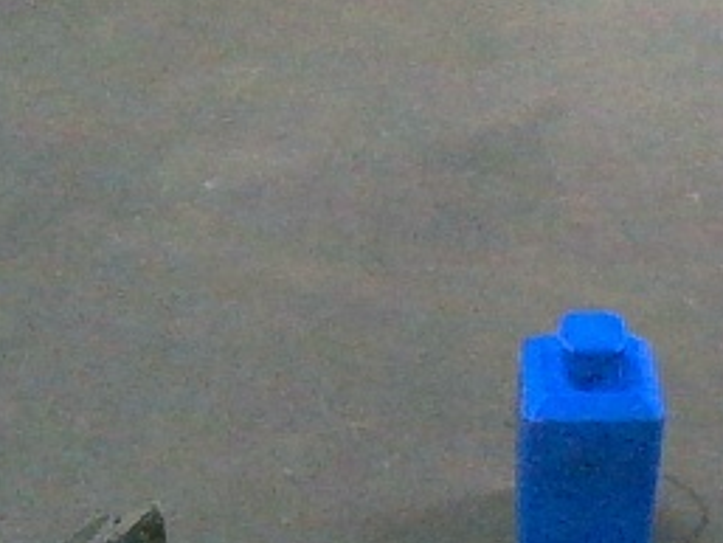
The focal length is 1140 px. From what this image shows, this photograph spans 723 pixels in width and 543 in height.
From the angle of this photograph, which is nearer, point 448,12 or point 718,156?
point 718,156

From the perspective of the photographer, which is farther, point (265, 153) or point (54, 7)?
point (54, 7)

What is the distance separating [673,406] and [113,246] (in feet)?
1.03

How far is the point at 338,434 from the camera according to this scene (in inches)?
18.71

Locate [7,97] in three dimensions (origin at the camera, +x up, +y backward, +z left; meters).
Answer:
(0.120, -0.837, 0.240)

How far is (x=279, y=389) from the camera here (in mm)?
506

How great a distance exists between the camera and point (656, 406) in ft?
1.19

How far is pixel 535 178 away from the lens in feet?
2.27

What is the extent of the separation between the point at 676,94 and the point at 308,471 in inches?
18.97

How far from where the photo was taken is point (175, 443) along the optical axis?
47.8cm

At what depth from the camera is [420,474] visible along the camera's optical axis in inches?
17.67

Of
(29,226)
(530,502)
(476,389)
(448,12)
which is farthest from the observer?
(448,12)

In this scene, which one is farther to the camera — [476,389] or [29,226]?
[29,226]

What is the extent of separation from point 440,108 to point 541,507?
459 mm

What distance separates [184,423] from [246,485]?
5.2 centimetres

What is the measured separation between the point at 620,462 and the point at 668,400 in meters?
0.12

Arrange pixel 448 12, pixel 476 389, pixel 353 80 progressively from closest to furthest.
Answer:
pixel 476 389
pixel 353 80
pixel 448 12

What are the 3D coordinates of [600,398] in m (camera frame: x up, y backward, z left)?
(-0.042, -0.365, -0.078)

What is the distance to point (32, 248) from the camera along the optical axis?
0.64m

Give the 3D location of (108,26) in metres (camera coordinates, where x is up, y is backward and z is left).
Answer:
(0.197, -0.966, 0.199)

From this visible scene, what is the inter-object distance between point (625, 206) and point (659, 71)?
246 millimetres

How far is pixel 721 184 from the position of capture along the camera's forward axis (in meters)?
0.67

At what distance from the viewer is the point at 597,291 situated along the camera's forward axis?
0.56 meters
